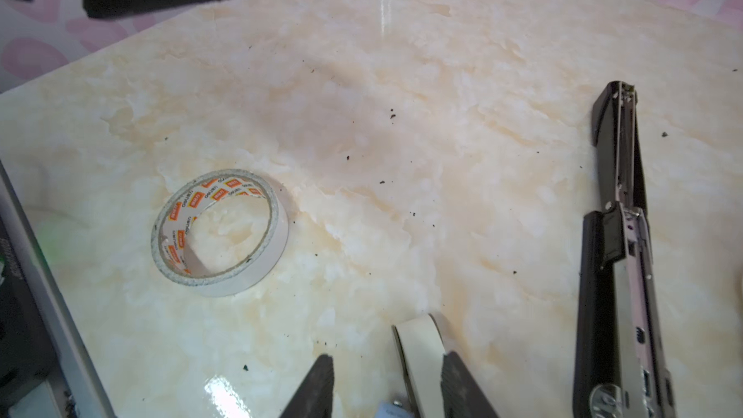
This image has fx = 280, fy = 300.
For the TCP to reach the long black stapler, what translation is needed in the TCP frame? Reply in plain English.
The end effector reaches the long black stapler with its fingertips after moving 13.1 centimeters right, 6.7 centimeters down and 2.7 centimeters forward.
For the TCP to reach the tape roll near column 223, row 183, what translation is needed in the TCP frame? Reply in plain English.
The end effector reaches the tape roll near column 223, row 183 with its fingertips after moving 13.1 centimeters left, 0.2 centimeters up and 15.4 centimeters forward.
